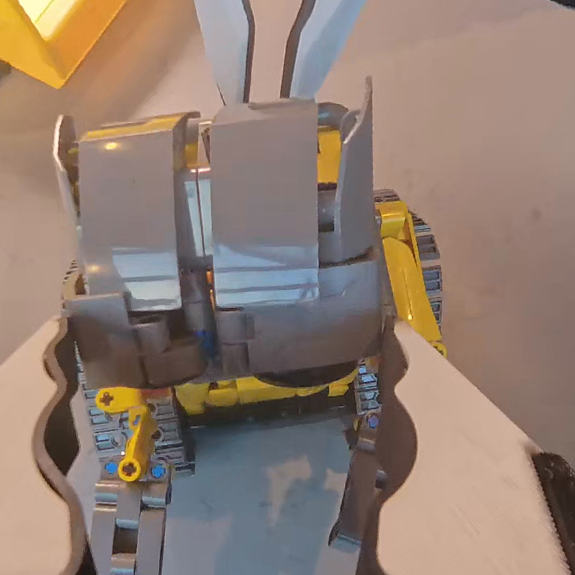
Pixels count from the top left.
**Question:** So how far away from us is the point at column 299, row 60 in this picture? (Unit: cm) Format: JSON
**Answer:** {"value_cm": 17.7}

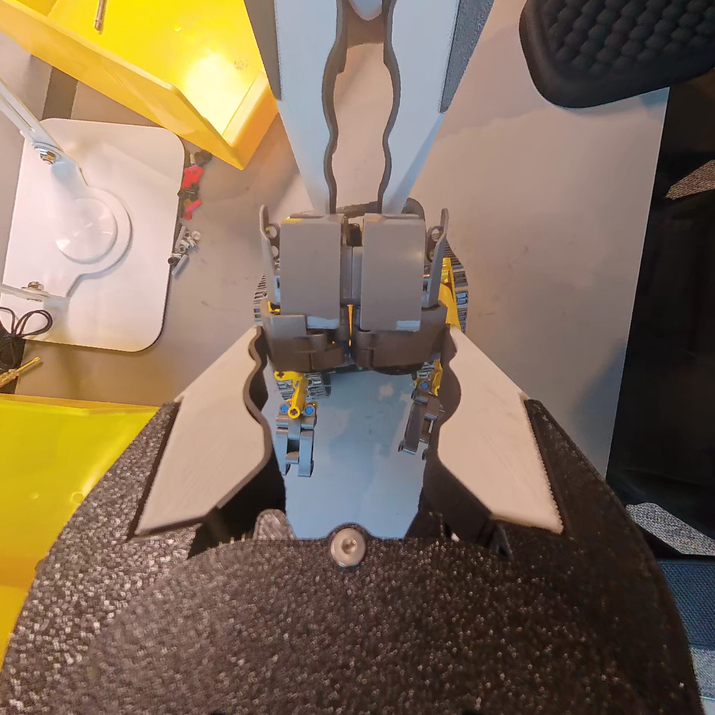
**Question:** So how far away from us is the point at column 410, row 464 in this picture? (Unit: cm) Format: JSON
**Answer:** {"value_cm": 28.4}

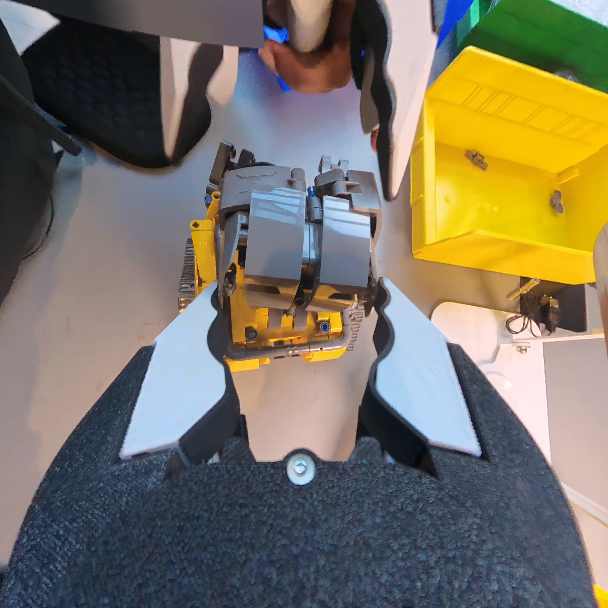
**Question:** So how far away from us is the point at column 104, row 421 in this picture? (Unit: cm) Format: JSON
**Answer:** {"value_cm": 6.4}

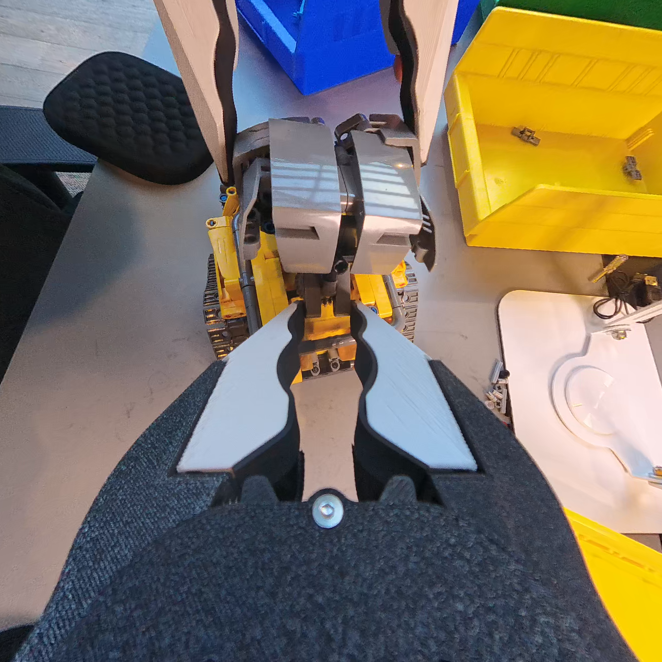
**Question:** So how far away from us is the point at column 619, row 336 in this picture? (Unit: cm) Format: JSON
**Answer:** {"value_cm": 27.4}

